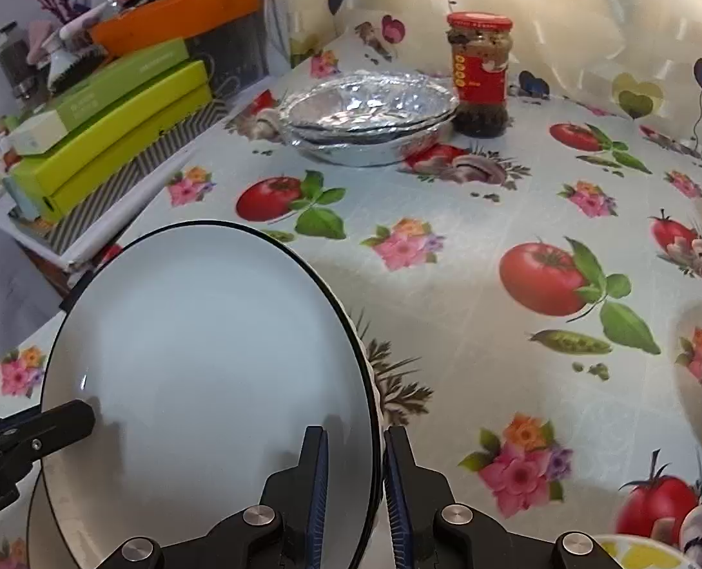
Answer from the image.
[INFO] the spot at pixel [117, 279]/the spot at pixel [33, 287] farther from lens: the spot at pixel [33, 287]
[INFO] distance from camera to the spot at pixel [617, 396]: 190mm
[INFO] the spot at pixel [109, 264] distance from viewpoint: 160mm
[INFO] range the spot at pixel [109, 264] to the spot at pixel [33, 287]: 1083mm
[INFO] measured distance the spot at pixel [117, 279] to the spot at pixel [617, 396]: 277mm
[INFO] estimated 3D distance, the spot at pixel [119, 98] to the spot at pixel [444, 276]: 447mm
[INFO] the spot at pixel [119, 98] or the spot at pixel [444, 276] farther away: the spot at pixel [119, 98]
